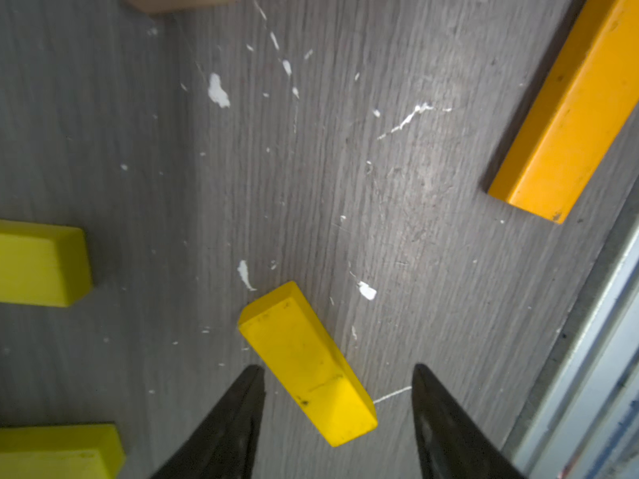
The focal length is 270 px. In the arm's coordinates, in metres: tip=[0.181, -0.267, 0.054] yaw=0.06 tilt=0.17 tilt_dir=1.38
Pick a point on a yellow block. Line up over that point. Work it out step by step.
Yellow block: pixel (305, 360)
Spot straight below the gripper: (327, 310)
Gap right in the picture ≈ -0.011 m
Gap up in the picture ≈ -0.016 m
Picture right, in the arm's axes = (cos(yaw), sin(yaw)) = (cos(0.06), sin(0.06)) = (0.998, 0.060)
Picture up, in the arm's axes = (-sin(yaw), cos(yaw)) = (-0.060, 0.998)
Move = gap right × picture right + gap up × picture up = -0.011 × (0.998, 0.060) + (-0.016) × (-0.060, 0.998) = (-0.010, -0.017) m
New position = tip + move = (0.181, -0.267) + (-0.010, -0.017) = (0.171, -0.284) m
Length of the move = √((-0.010)² + (-0.017)²) = 0.01972 m
Lined up already (within 0.02 m)? 0.01972 < 0.02, so yes
